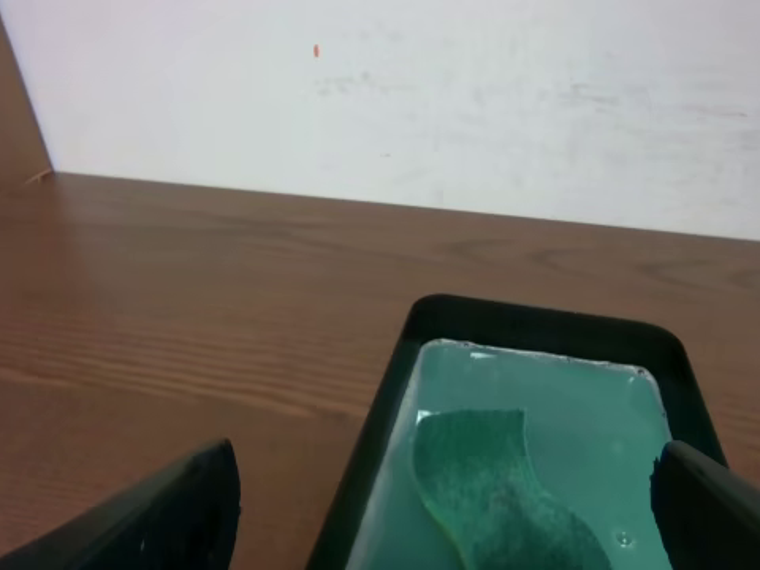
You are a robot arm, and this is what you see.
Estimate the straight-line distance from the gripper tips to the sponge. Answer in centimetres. 20.2 cm
